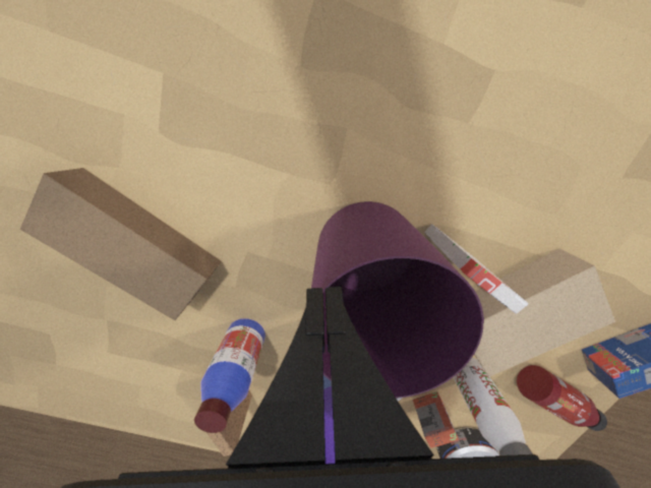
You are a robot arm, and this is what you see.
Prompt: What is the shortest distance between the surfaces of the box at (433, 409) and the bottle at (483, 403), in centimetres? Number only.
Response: 3

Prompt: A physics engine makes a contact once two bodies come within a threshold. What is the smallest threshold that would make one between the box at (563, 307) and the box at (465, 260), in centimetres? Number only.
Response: 5

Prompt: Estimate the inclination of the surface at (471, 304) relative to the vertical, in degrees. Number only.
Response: 0

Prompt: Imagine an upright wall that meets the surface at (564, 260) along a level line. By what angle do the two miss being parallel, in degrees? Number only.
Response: 0

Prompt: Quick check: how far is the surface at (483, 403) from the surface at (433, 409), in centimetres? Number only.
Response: 8

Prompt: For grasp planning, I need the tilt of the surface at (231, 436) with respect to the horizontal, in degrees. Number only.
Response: 90

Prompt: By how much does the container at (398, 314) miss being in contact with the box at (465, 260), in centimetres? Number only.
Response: 1

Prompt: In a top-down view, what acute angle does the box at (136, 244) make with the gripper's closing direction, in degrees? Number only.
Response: 41

